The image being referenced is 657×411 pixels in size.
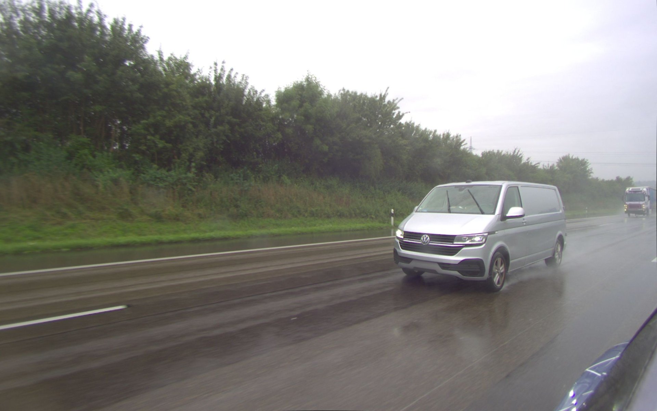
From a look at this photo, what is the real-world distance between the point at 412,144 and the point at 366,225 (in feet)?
56.5

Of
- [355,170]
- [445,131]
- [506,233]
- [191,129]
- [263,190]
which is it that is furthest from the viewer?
[445,131]

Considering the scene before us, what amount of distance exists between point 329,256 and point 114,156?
567 inches

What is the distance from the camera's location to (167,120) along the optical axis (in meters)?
17.7

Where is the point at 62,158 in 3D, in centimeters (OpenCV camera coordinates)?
(-1129, -180, 1463)

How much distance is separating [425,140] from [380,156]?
829 centimetres

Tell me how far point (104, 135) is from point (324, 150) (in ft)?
43.8

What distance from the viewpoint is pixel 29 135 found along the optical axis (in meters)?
15.5

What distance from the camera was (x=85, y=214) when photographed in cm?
1375

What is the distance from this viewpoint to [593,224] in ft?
41.9

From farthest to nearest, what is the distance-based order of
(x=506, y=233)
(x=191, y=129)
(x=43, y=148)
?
(x=191, y=129) > (x=43, y=148) > (x=506, y=233)

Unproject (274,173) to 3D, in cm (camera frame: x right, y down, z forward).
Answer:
(-338, -187, 2316)

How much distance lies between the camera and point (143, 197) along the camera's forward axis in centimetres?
1604

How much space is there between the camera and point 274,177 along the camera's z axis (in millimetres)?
22812

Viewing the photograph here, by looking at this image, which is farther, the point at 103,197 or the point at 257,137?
the point at 257,137

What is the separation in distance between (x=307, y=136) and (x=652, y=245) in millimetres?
20915

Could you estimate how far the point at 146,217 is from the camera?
15.0m

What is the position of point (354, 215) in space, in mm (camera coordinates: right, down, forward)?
(2090, 920, 23408)

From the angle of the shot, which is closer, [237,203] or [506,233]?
[506,233]

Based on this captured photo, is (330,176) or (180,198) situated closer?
(180,198)

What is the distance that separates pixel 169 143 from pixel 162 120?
1696 mm

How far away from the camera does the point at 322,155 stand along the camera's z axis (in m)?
25.0

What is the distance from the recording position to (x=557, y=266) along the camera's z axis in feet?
24.1
